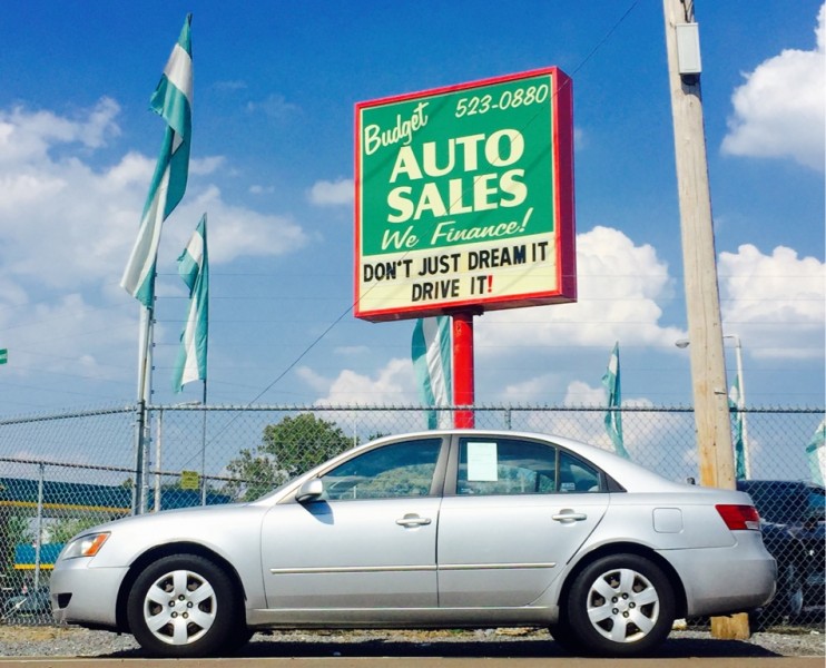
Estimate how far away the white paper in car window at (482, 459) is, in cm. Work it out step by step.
Endpoints: (482, 442), (482, 482)
True size ≈ 26.5 cm
Size in pixels = 482 − 442 = 40 px
Focal length ≈ 1090 px
Depth = focal length × true size / size in pixels = 1090 × 26.5 / 40 = 722.1 cm
